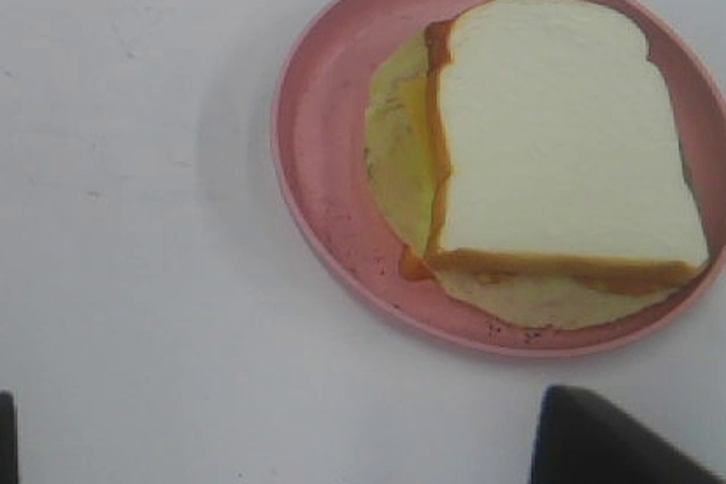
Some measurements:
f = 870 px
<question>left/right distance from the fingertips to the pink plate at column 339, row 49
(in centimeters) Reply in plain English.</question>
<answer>Relative to the jaws, the side-to-side position of the pink plate at column 339, row 49 is 3.9 centimeters right.</answer>
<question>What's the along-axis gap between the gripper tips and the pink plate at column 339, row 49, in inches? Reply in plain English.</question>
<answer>For the fingertips to be even with the pink plate at column 339, row 49, the arm must advance 13.1 inches.</answer>
